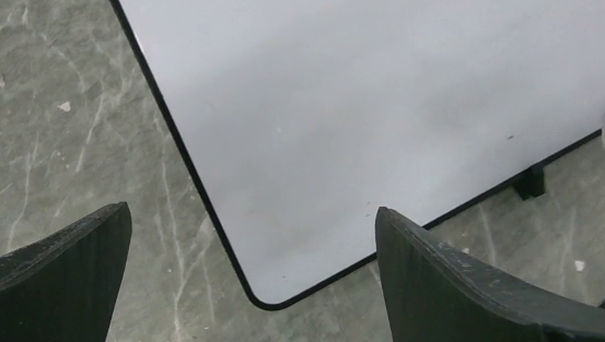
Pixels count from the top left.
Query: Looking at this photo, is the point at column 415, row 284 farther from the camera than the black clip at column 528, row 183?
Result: no
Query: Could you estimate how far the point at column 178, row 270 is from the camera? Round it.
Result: 40 cm
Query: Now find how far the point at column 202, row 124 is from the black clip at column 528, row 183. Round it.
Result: 30 cm
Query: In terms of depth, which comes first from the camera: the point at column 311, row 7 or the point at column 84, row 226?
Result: the point at column 84, row 226
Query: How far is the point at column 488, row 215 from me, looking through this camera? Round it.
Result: 45 cm
